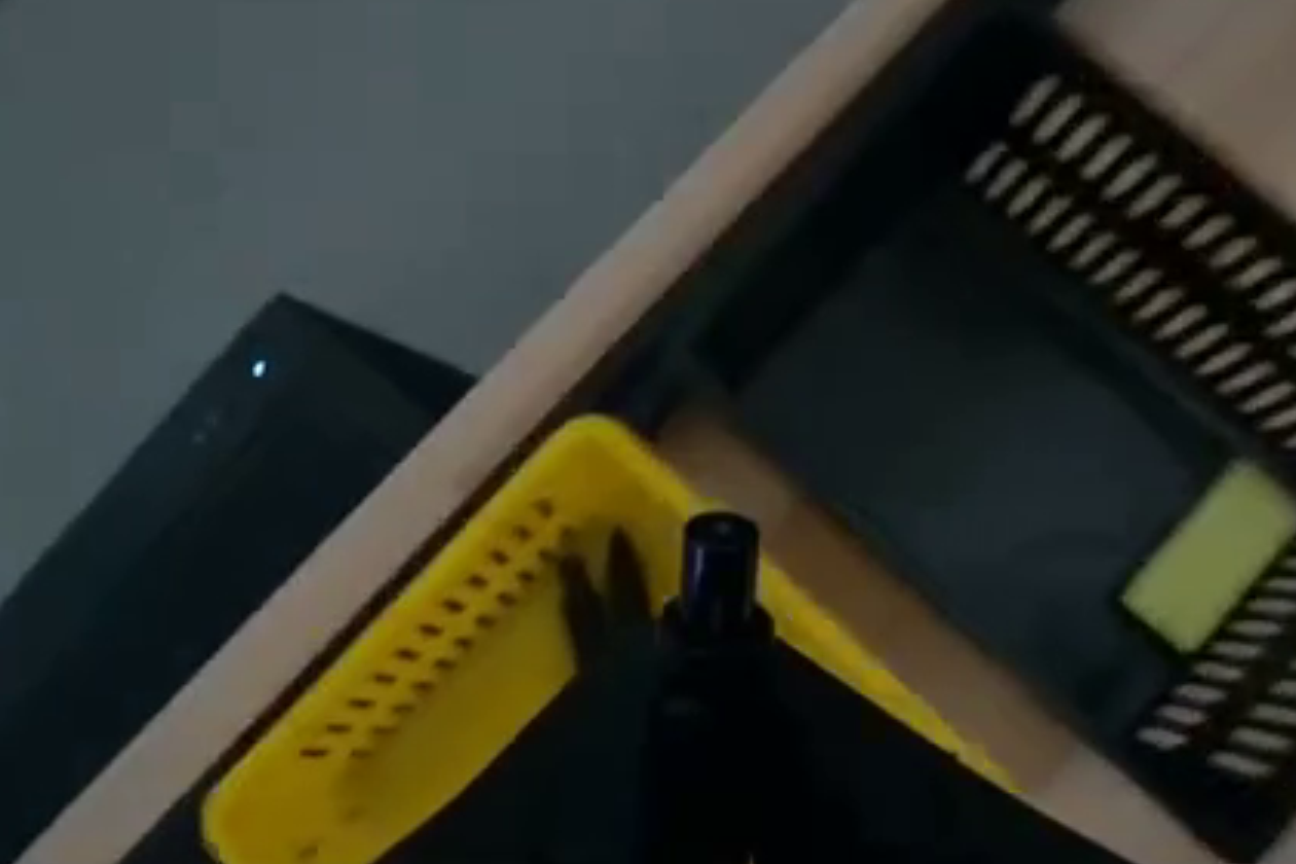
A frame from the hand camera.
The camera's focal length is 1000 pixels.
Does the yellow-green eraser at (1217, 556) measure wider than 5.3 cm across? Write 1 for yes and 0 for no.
0
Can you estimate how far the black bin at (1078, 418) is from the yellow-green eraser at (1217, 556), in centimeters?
5 cm.
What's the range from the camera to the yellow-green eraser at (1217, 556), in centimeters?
24 cm.
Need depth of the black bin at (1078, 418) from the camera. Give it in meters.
0.25 m.
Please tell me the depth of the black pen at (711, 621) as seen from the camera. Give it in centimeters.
10 cm.
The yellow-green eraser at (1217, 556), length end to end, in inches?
2 in.
